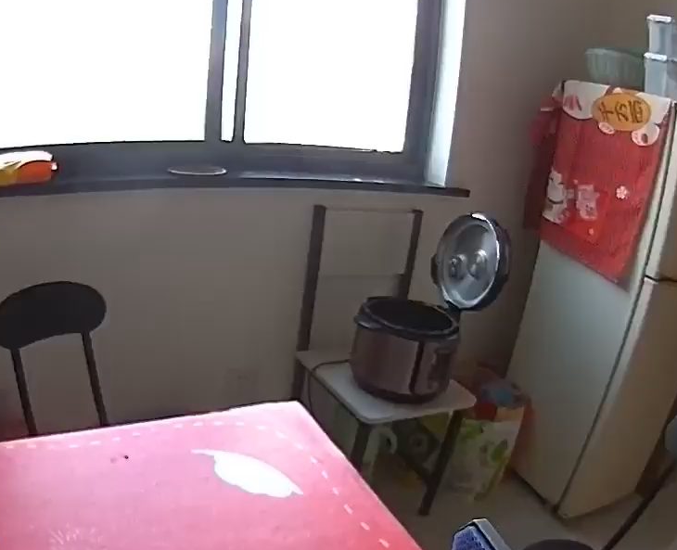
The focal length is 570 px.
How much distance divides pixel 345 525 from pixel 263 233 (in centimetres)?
102.2

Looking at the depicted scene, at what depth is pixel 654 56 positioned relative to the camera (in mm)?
1431

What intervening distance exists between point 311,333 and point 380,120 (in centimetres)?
71.1

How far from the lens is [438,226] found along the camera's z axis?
1.814 metres

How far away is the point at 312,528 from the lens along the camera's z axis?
1.883 ft

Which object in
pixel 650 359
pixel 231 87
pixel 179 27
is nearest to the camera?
pixel 179 27

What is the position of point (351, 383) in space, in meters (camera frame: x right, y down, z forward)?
(0.039, 0.291, 1.537)

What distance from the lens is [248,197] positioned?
145.7 centimetres

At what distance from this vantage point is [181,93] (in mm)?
1431

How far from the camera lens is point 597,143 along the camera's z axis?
1618 millimetres

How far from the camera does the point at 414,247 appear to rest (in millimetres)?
1782

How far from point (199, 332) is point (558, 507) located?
1.328 meters

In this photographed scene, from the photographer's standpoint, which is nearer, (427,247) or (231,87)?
(231,87)

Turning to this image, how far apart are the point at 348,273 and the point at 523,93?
0.874 m

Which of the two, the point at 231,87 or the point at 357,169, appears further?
the point at 357,169

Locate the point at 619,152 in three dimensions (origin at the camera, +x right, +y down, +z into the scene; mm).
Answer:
(842, -389, 1542)

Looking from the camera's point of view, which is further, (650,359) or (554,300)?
(554,300)

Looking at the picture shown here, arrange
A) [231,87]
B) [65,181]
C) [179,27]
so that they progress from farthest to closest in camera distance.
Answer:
[231,87]
[179,27]
[65,181]

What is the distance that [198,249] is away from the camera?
1.429 meters

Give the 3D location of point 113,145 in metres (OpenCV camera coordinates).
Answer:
(-0.548, -0.345, 1.351)

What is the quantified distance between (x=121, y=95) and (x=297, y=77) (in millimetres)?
502

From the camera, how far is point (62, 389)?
1.327m

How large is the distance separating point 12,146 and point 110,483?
1.022 m
